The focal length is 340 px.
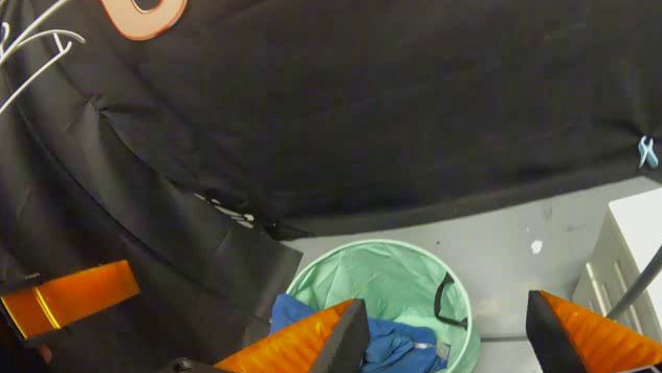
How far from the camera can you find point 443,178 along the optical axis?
112.6 cm

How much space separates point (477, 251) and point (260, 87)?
1006 mm

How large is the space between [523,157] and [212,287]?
1.44 metres

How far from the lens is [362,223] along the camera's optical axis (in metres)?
1.43

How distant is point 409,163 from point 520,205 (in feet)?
1.77

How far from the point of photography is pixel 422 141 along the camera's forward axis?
3.300 feet

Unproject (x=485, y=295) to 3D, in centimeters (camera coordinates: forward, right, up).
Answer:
(104.5, 51.9, -45.7)

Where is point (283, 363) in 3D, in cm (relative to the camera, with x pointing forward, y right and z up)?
(10.5, -2.2, -7.1)

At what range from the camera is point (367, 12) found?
0.70m

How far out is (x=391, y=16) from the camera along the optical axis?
0.70 metres

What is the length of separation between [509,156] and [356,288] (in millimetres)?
699

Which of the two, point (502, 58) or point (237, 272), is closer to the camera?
point (502, 58)

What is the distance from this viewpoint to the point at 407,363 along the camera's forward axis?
740 mm

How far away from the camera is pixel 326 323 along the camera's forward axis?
0.454 ft

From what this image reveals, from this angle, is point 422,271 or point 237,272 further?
point 237,272

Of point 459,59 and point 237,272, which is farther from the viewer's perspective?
point 237,272

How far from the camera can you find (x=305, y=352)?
0.370 ft

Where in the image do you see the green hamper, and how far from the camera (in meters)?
(382, 282), 0.932 meters
